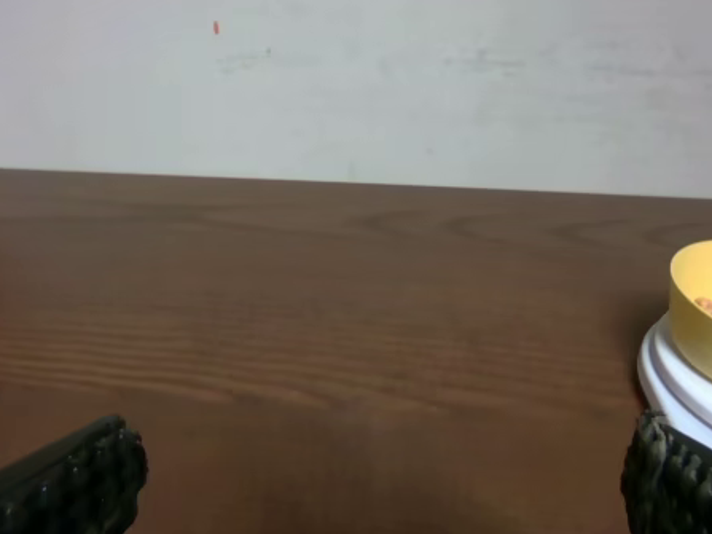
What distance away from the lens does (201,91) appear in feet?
1.910

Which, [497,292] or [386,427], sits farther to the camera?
[497,292]

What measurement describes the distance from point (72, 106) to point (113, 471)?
0.625 meters

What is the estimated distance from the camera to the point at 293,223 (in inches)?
20.96

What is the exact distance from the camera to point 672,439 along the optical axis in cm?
8.4

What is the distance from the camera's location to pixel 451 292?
42.7 centimetres

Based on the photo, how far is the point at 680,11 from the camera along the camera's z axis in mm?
490

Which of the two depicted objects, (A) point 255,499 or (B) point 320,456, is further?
(B) point 320,456

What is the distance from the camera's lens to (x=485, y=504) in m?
0.262

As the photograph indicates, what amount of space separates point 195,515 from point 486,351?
8.32 inches

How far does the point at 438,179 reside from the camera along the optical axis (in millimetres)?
607

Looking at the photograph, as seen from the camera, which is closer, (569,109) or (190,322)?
(190,322)

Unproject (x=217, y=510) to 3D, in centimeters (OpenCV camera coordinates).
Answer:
(-6.9, 12.3, 26.3)

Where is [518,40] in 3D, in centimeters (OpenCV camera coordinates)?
(16.7, -23.2, 52.0)

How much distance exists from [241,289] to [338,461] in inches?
7.44

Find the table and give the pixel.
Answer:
(274, 333)

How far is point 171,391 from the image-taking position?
1.095 feet

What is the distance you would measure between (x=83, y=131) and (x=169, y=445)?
0.465m
